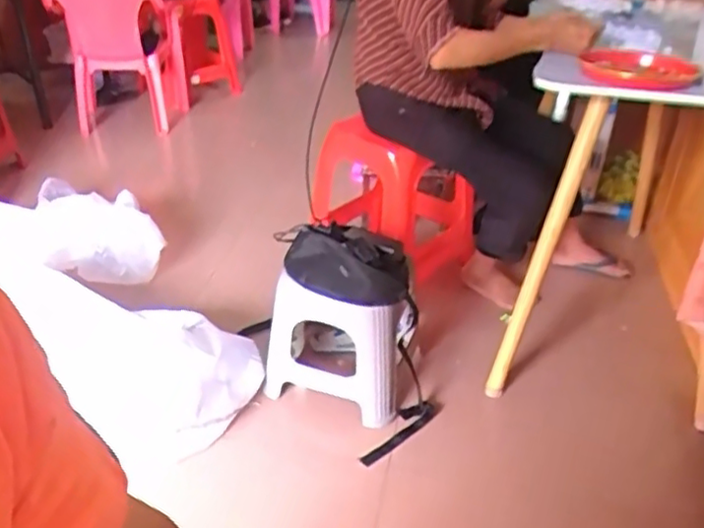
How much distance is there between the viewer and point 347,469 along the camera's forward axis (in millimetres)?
1385

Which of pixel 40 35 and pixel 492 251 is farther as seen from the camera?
pixel 40 35

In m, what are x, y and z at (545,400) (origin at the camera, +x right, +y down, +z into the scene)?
(0.468, 0.329, 1.586)

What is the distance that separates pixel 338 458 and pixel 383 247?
0.461m

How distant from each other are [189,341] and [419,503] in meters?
0.588

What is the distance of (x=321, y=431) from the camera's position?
56.55 inches

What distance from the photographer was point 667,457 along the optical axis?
1400 millimetres

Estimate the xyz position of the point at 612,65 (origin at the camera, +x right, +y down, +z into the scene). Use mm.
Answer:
(491, -373, 1237)

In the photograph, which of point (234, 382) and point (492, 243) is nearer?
point (234, 382)

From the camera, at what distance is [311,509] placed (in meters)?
1.375

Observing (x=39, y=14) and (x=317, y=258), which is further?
(x=39, y=14)

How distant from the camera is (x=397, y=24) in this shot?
137.2 centimetres

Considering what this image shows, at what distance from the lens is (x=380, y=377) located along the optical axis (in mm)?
1415

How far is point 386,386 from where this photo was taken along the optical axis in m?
1.444

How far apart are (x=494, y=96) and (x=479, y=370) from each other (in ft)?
2.140

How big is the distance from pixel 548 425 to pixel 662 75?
799 millimetres

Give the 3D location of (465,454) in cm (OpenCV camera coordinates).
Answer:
(25.1, 42.2, 145.6)

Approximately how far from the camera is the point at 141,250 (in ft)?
5.883

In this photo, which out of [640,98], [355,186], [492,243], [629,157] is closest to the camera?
[640,98]

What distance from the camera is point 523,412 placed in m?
1.553

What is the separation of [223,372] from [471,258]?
0.799m

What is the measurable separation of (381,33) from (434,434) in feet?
2.908

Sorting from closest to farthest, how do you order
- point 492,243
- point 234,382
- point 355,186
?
point 234,382
point 492,243
point 355,186
